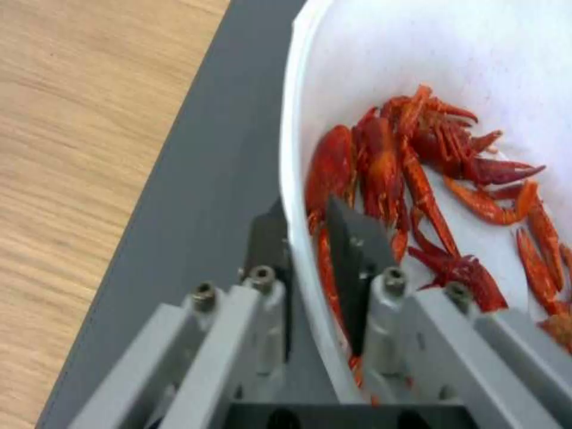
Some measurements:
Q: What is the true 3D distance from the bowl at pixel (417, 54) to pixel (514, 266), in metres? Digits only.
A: 0.125
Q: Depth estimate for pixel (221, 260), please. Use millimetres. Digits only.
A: 178
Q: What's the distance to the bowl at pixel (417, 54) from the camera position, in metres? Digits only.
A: 0.190
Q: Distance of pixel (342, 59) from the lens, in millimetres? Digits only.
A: 169
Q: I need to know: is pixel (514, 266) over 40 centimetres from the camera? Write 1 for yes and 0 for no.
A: 0
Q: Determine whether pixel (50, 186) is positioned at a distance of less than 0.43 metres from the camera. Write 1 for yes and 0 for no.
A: 1
